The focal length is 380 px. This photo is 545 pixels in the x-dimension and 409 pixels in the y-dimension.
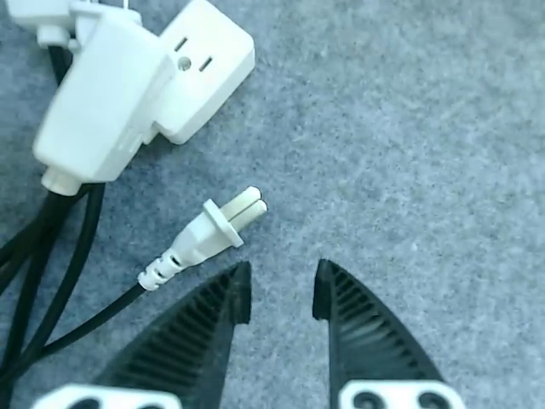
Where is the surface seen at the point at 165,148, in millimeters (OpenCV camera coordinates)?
(-47, -23, 155)

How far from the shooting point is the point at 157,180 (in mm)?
153

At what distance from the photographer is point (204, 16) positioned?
5.53 inches

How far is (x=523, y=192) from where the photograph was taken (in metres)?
0.16

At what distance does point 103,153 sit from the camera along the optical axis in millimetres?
112

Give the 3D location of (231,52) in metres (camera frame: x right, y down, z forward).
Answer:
(-0.018, -0.055, 0.140)

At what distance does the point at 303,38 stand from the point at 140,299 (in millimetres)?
125

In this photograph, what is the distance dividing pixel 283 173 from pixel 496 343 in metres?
0.11

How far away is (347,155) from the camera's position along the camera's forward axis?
0.16m

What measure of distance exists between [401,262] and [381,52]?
89 millimetres

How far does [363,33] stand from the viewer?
16.5cm

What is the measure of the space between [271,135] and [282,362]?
90mm

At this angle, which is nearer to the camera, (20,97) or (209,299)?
(209,299)

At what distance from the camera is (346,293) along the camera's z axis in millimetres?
107

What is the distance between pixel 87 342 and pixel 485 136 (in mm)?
180

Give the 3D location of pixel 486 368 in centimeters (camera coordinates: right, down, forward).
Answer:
(8.2, 6.5, 15.3)

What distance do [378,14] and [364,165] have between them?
67 mm

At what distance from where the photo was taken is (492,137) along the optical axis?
163 millimetres

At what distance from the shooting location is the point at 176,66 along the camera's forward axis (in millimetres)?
139

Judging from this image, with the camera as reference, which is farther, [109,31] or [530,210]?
[530,210]
